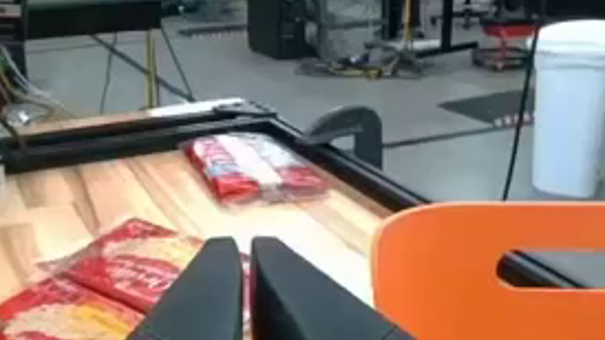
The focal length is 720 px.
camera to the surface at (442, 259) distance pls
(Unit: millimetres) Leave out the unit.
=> 333
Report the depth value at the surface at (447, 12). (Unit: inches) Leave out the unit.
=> 183.6
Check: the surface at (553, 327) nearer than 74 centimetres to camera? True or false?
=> true
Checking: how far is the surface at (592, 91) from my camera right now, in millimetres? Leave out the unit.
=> 2620
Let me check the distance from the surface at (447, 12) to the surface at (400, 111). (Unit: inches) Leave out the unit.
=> 49.5
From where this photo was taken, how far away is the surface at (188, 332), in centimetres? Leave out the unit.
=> 7.3
